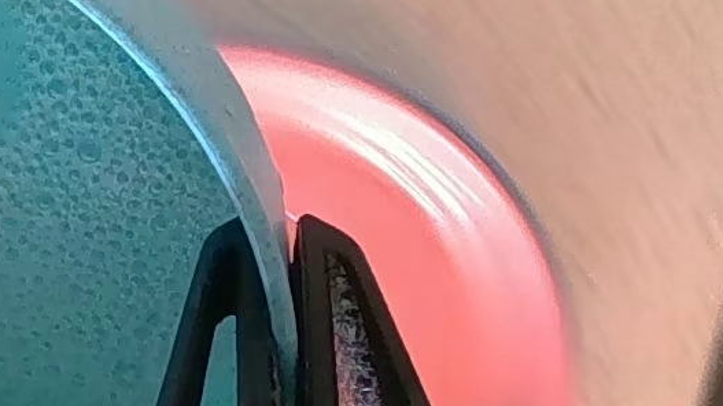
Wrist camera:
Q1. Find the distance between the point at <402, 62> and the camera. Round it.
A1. Roughly 0.24 meters

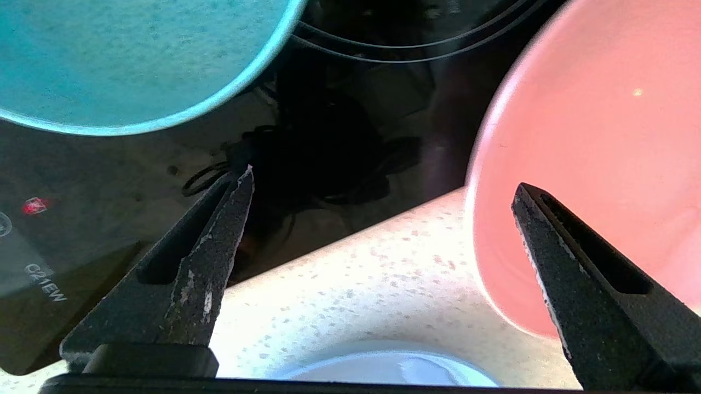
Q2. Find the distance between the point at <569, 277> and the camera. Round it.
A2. Roughly 0.08 meters

